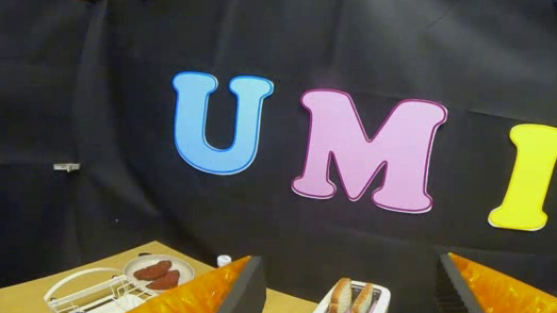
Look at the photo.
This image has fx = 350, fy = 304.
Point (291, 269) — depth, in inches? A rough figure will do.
34 inches
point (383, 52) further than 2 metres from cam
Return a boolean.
false
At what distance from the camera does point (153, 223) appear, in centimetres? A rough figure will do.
108 centimetres
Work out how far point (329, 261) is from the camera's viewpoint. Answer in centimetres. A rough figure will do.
83 centimetres
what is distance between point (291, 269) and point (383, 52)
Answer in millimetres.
663 millimetres
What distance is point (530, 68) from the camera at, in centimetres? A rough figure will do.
60 centimetres
